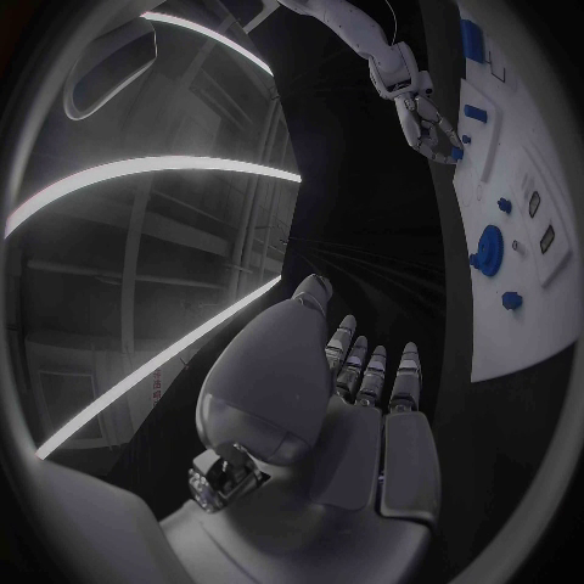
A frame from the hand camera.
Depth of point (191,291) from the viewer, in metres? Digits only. 2.340
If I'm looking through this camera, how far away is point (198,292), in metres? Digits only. 2.434
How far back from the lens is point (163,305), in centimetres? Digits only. 202.0
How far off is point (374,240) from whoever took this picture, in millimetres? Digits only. 1205
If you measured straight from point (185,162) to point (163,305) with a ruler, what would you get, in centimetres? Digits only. 174.8
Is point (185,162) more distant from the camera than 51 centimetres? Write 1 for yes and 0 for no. 1
